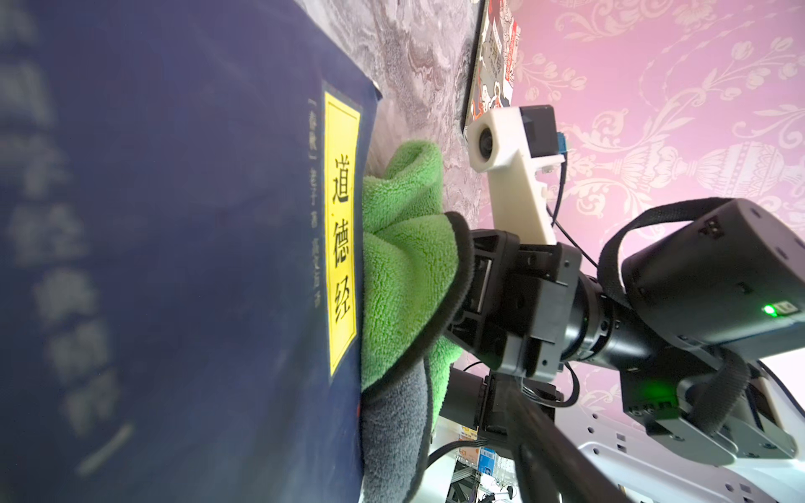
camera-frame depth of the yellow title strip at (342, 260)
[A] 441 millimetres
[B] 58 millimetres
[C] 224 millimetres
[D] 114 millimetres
D
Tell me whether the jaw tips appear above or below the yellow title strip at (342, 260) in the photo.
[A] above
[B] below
B
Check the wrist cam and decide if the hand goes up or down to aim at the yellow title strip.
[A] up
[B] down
A
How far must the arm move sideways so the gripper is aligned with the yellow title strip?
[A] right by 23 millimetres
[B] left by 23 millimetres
B
